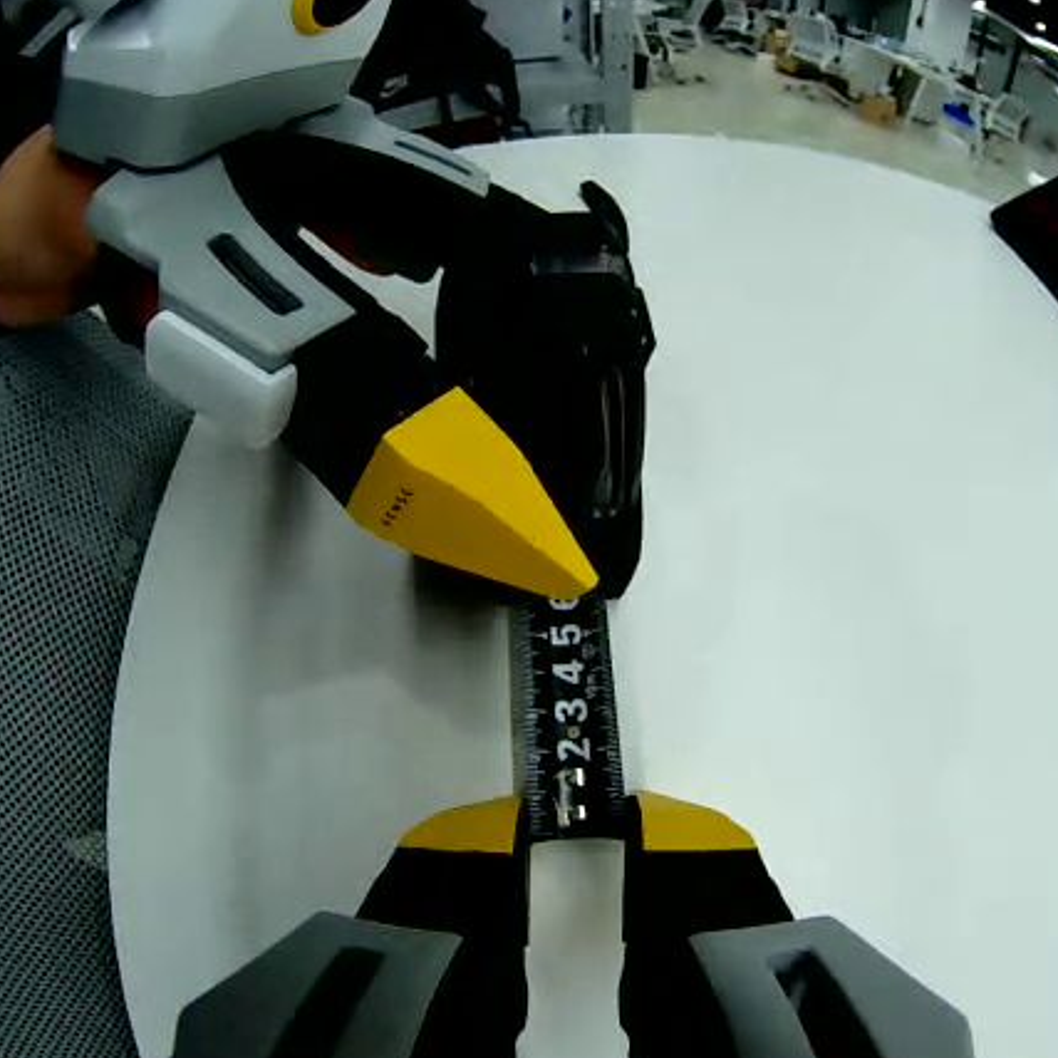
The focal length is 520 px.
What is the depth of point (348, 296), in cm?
9.7
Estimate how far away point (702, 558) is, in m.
0.160
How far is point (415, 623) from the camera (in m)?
0.156
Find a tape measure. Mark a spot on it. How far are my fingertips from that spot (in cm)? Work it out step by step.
Where the fingertips would meet: pixel (593, 773), depth ~ 12.5 cm
Tape measure: pixel (568, 747), depth ~ 11.0 cm
Ahead = object depth - fingertip depth = 11.0 - 12.5 = -1.5 cm
Right of the fingertips ~ -0.6 cm
Down from the fingertips ~ -1.4 cm
Distance = sqrt(ahead**2 + right**2 + down**2) = sqrt((-1.5)**2 + (-0.6)**2 + (-1.4)**2) = 2.1 cm
